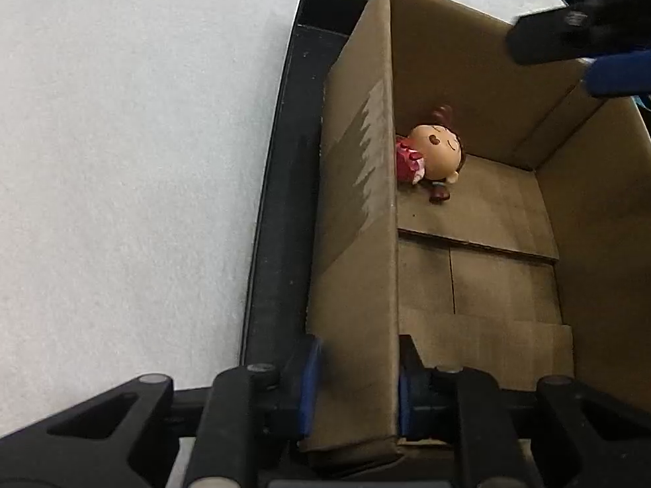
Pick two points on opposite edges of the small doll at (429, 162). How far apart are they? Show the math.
True span ≈ 4.4 cm
Edges: (418, 126), (442, 202)
Span in pixels = √((442 − 418)² + (202 − 126)²) = 80 px
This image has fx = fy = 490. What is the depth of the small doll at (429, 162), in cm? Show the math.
Depth = focal length × true span / span in pixels = 490 × 4.4 / 80 = 26.9 cm
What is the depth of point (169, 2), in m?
0.30
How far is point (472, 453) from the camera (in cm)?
6.9
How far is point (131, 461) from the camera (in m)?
0.07
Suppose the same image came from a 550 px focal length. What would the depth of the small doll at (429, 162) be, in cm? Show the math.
Depth = focal length × true span / span in pixels = 550 × 4.4 / 80 = 30.2 cm
